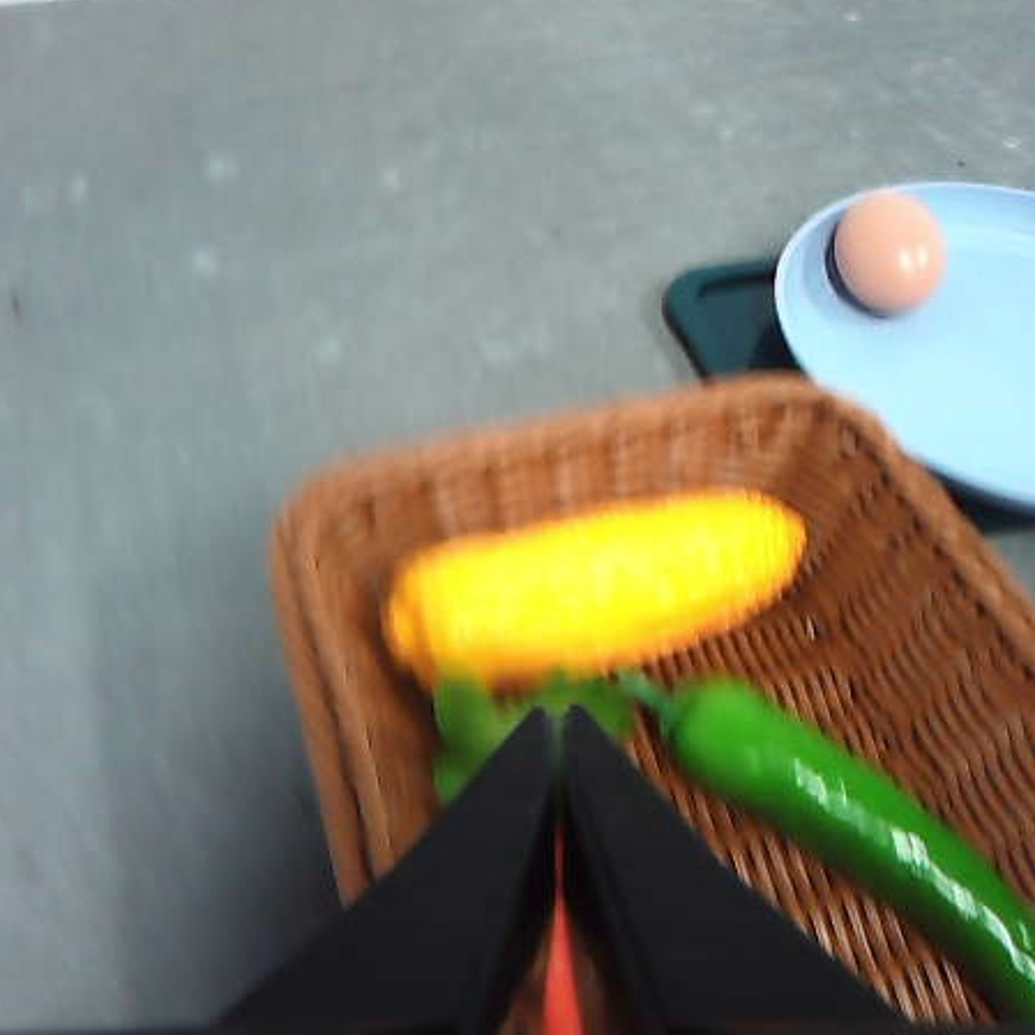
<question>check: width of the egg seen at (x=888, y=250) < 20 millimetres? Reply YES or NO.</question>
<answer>NO</answer>
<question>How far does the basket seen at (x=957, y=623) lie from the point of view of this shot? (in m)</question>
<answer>About 0.306 metres</answer>
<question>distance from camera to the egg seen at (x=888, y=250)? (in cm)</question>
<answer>About 45.0 centimetres</answer>
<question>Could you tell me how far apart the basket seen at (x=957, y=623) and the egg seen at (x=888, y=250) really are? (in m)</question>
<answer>About 0.203 metres</answer>
